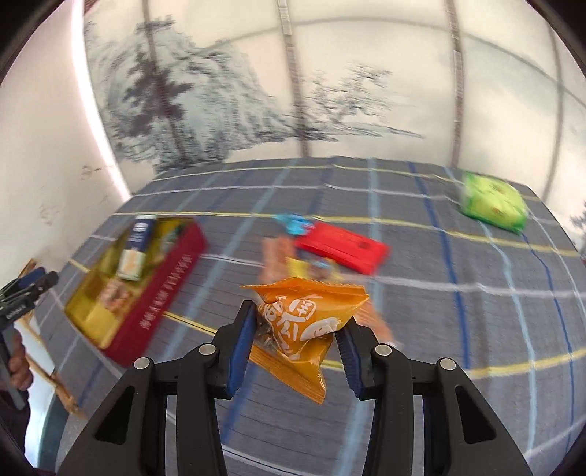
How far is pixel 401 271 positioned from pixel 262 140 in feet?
2.13

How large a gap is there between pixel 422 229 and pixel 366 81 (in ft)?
1.59

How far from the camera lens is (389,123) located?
55.1cm

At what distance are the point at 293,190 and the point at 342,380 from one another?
362 mm

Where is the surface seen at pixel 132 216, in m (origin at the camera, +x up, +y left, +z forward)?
(0.088, 0.446, 0.503)

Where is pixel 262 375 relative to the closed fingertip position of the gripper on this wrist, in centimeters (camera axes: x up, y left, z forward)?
(-8.3, 3.0, 5.6)

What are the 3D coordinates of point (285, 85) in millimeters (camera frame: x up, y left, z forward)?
(502, 27, 565)

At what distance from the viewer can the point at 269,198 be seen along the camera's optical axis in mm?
435

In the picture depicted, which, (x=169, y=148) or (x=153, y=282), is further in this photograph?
(x=169, y=148)

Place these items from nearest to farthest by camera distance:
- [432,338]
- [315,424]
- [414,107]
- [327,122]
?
[315,424] → [432,338] → [414,107] → [327,122]

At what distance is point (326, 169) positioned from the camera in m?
0.51

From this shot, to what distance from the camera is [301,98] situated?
1.919 ft

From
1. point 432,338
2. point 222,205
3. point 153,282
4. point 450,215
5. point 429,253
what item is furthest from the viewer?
point 222,205

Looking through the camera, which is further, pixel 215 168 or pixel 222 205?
pixel 215 168

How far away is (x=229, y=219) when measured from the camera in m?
0.40

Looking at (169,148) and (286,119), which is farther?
(169,148)

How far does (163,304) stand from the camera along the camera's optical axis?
0.25 meters

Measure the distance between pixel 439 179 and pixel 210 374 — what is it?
1.772 feet

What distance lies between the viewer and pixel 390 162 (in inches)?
19.85

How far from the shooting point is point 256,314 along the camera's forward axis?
108 mm

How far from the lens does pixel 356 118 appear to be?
0.58m

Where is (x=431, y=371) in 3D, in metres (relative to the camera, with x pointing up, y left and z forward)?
(-0.047, -0.052, 0.064)

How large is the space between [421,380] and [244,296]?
226mm

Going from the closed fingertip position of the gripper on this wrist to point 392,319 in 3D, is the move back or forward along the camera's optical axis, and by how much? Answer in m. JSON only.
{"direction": "forward", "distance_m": 0.081}

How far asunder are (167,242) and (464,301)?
1.410 feet

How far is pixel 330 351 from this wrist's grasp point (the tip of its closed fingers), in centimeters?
9.8

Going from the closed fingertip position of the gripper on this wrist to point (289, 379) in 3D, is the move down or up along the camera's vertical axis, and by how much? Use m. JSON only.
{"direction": "down", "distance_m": 0.032}
